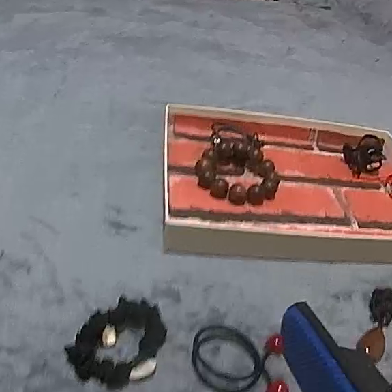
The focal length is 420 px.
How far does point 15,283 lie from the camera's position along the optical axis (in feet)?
1.02

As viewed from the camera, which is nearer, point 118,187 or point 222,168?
point 118,187

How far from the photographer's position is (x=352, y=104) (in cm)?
73.5

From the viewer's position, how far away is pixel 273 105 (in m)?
0.67

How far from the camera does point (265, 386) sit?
0.28 meters

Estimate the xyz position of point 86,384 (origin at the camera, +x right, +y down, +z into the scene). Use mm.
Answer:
(-70, 127, 256)

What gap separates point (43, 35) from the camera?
833mm

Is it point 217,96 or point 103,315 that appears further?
point 217,96

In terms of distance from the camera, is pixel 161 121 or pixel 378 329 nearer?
pixel 378 329

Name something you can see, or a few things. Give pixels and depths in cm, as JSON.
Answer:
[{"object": "frilly black scrunchie", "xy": [119, 349], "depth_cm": 28.3}]

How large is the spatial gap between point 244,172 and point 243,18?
2.770ft

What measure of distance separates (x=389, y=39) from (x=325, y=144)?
2.913 ft

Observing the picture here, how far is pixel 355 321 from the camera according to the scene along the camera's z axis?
1.086 feet

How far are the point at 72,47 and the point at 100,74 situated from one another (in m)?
0.16

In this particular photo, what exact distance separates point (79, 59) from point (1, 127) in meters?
0.29

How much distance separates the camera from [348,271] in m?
0.38

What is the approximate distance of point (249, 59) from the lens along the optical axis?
850 mm

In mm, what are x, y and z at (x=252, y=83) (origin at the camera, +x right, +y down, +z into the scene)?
(106, -201, 739)
